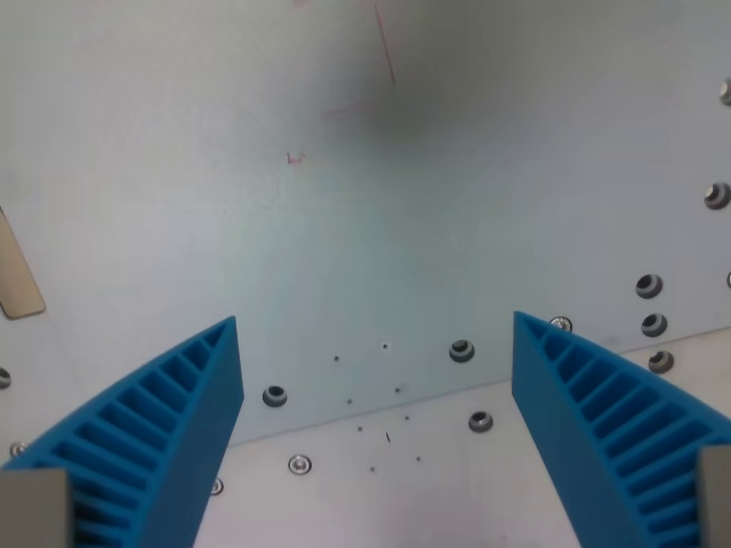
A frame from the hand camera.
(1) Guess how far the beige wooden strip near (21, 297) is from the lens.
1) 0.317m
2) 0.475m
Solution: 2
